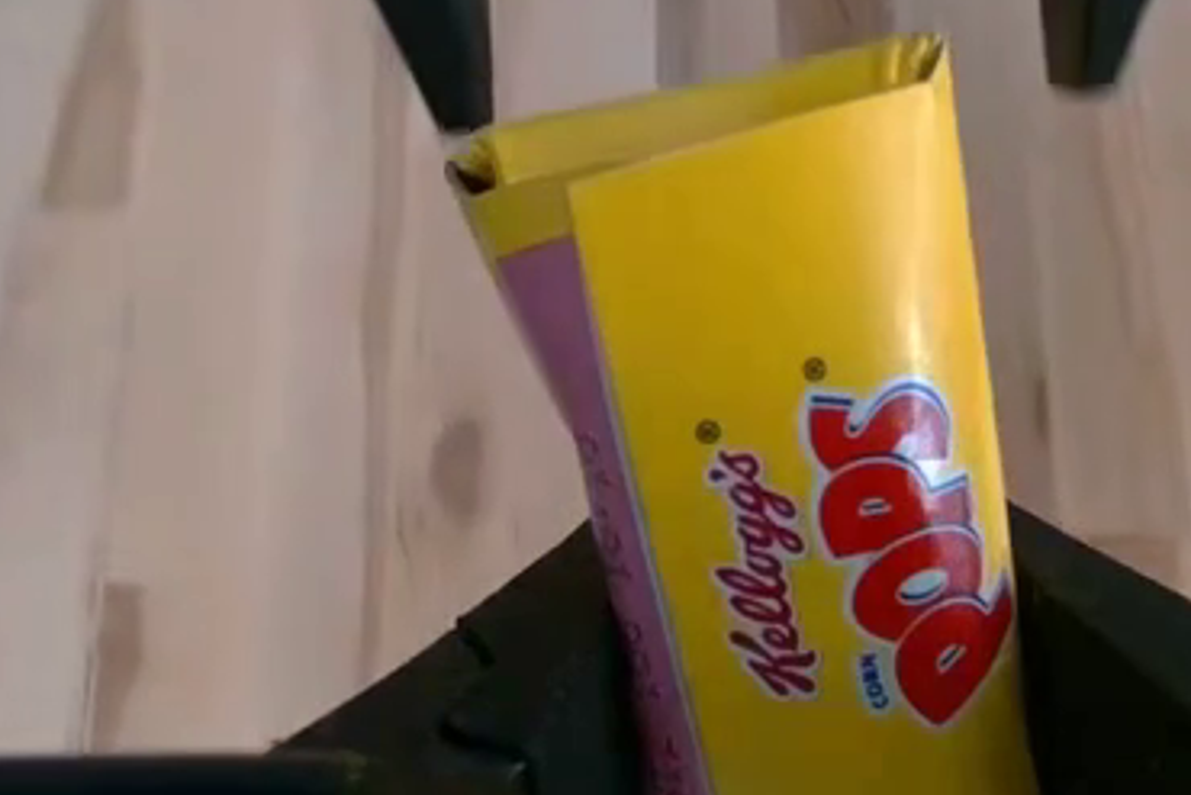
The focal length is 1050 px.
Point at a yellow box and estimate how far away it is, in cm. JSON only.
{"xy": [719, 223], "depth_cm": 7.3}
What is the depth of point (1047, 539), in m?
0.092
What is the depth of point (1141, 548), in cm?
34.4
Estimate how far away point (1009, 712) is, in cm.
8.0
